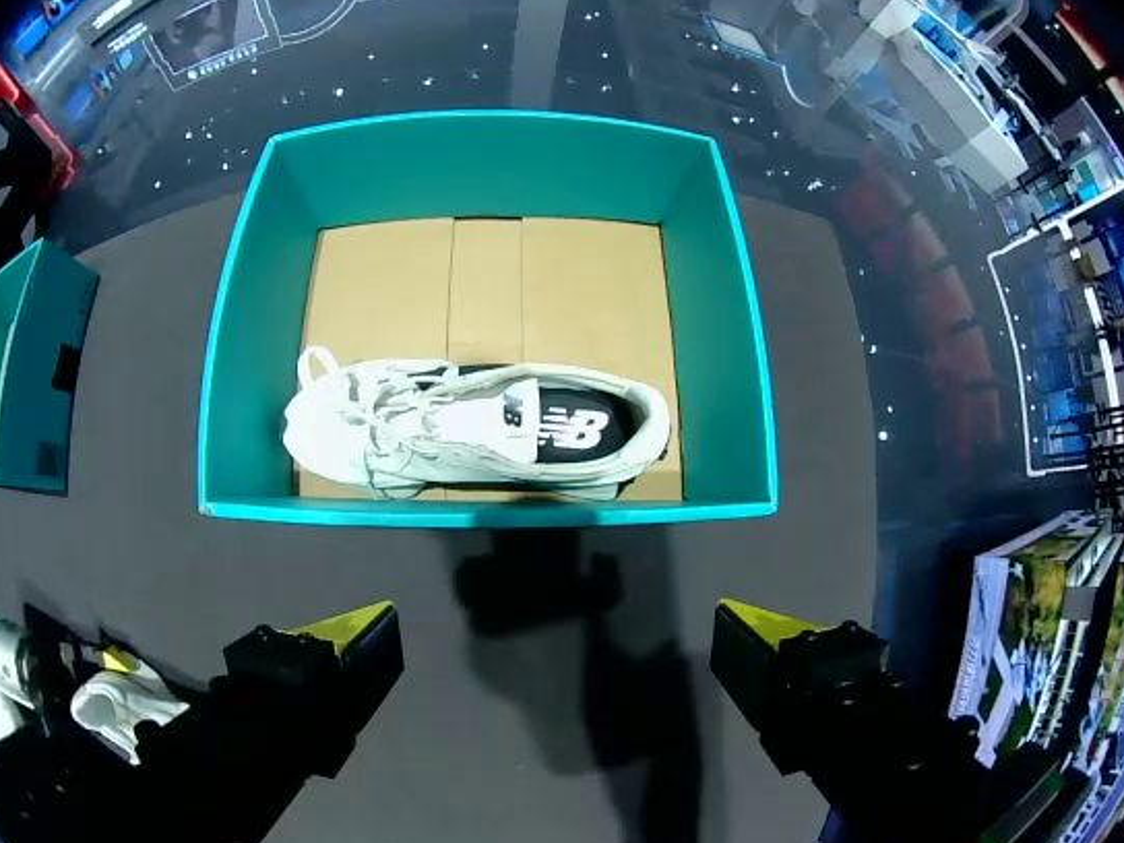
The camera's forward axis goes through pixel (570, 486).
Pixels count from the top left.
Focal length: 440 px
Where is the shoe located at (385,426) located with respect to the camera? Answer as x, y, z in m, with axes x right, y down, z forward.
(-0.109, -0.017, 0.265)
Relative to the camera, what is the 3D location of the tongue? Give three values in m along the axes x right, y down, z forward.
(-0.036, -0.021, 0.270)
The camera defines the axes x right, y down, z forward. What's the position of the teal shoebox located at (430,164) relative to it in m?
(-0.106, -0.245, 0.302)
